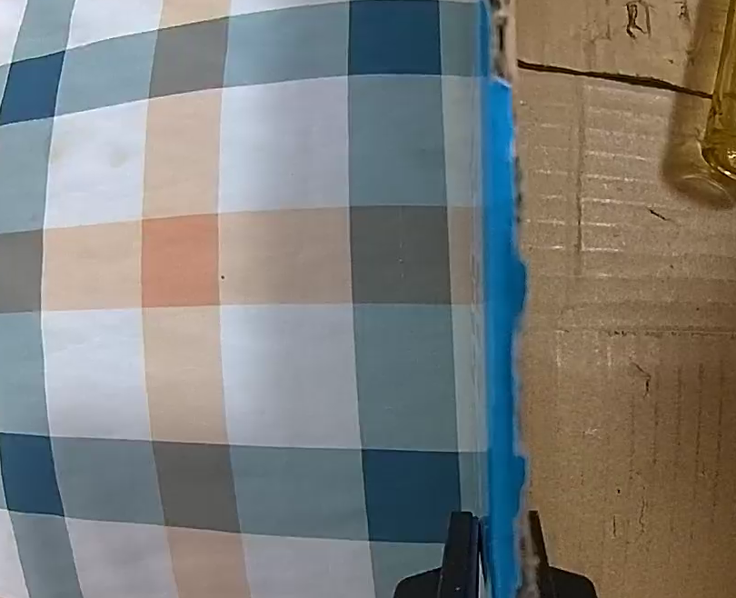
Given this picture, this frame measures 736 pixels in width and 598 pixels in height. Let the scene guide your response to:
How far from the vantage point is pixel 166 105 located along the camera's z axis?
226mm

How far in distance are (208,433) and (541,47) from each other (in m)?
0.204

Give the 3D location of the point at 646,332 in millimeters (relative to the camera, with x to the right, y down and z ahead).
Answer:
(103, 11, 189)

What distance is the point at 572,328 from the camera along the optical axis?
0.635 ft

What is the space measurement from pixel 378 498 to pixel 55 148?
0.219 meters

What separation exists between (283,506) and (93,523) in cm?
9.9

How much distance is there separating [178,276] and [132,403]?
0.057 metres

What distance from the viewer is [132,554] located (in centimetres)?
21.9

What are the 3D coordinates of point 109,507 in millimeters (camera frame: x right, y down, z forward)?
(-122, 87, 221)

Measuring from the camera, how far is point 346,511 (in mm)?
207

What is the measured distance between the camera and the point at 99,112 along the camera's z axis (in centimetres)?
23.1

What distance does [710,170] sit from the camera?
0.190m

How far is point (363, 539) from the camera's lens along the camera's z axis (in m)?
0.205

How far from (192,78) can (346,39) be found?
0.225 ft

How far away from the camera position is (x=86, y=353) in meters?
0.225

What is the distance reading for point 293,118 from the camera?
8.56 inches

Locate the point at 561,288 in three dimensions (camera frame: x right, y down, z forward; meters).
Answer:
(0.070, -0.005, 0.195)

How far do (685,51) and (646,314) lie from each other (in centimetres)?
12.0
